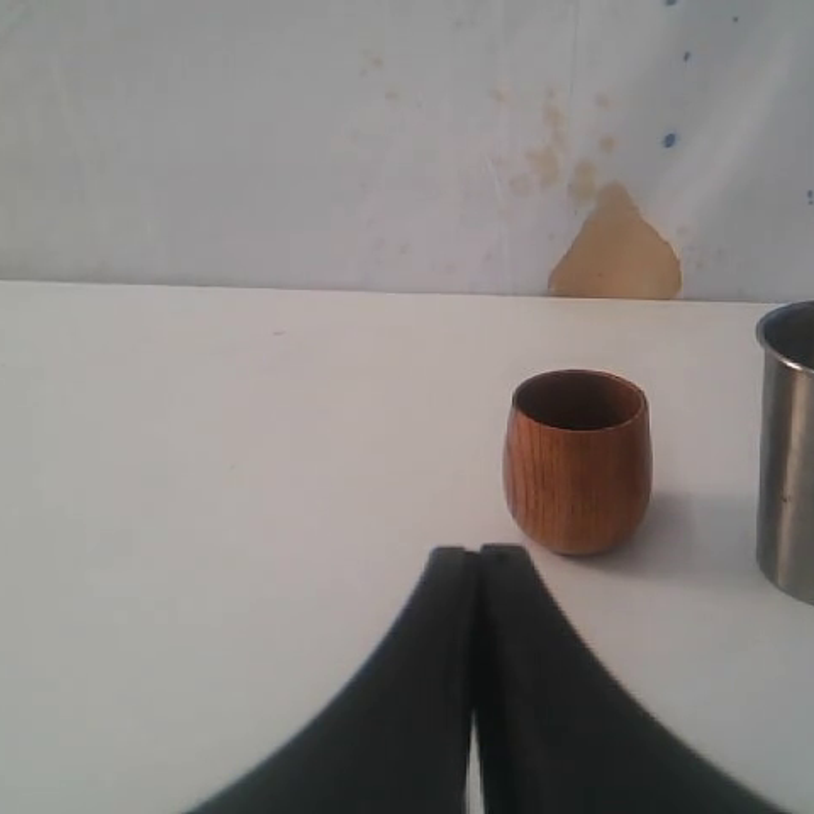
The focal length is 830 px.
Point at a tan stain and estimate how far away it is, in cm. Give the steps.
Position in the image: (619, 258)
Edge pixels: (614, 298), (619, 186)
Size in pixels = √((619 - 614)² + (298 - 186)²) = 112 px
Physical size ≈ 9.4 cm
Depth = focal length × physical size / size in pixels = 830 × 9.4 / 112 = 69.7 cm
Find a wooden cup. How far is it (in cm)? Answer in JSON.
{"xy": [577, 448], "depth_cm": 39.3}
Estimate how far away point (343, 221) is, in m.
0.703
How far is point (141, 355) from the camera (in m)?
0.632
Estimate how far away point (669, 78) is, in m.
0.612
